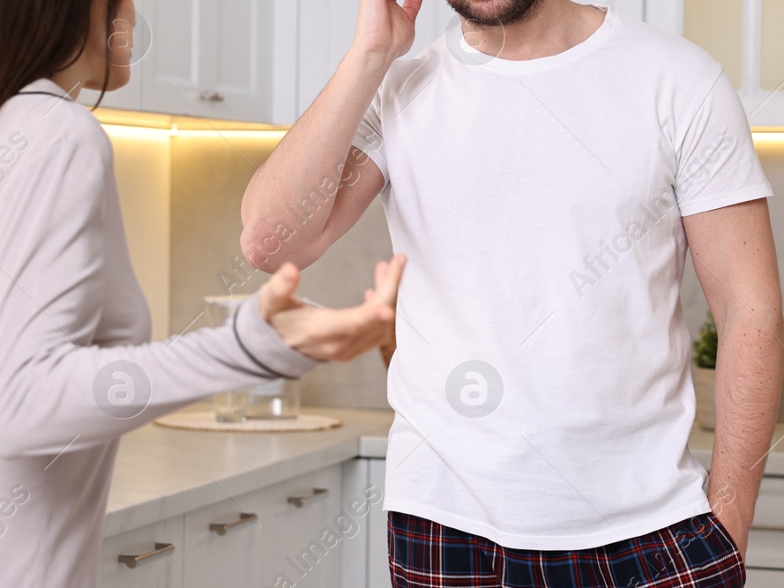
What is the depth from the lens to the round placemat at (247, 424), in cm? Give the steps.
Opposite edges: (155, 420), (341, 424)
Actual size parallel to the image plane ≈ 36.9 cm
Size in pixels = √((341 - 155)² + (424 - 420)²) = 186 px
Focal length ≈ 1360 px
Distance from the camera = focal length × actual size / size in pixels = 1360 × 36.9 / 186 = 269.8 cm
